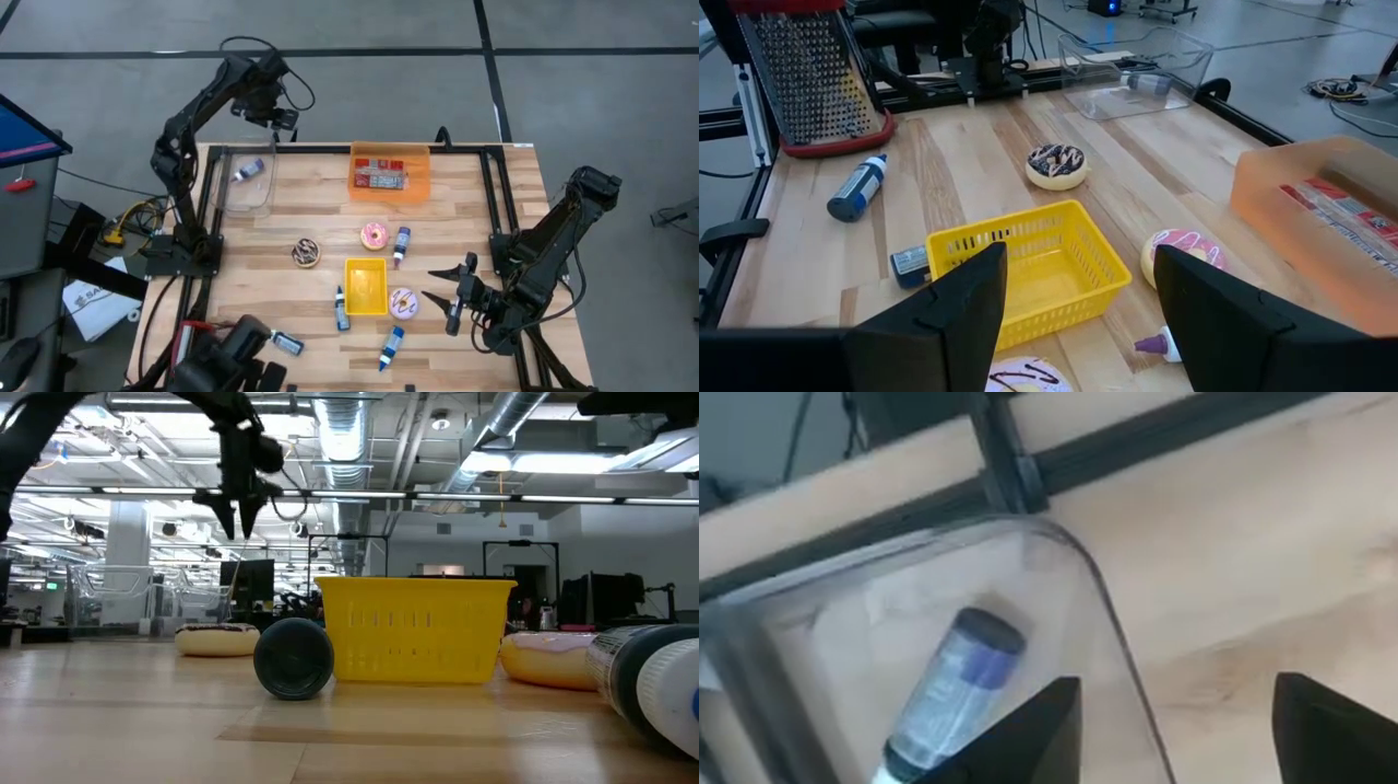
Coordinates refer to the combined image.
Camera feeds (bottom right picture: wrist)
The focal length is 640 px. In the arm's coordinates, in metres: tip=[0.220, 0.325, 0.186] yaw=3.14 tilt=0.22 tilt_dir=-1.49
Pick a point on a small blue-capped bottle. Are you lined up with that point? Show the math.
Small blue-capped bottle: pixel (945, 695)
Going straight down, the gripper lands at: (1157, 577)
Error right in the picture ≈ -0.094 m
Error up in the picture ≈ -0.048 m
Picture right, in the arm's axes = (cos(yaw), sin(yaw)) = (cos(3.14), sin(3.14)) = (-1.000, 0.002)
Picture up, in the arm's axes = (-sin(yaw), cos(yaw)) = (-0.002, -1.000)
Move = error right * picture right + error up * picture up = -0.094 * (-1.000, 0.002) + (-0.048) * (-0.002, -1.000) = (0.094, 0.048) m
Goal = tip + move = (0.220, 0.325) + (0.094, 0.048) = (0.314, 0.373) m
Length of the move = sqrt(0.094^2 + 0.048^2) = 0.106 m
Lined up (within 0.02 m)? 0.106 >= 0.02, so no
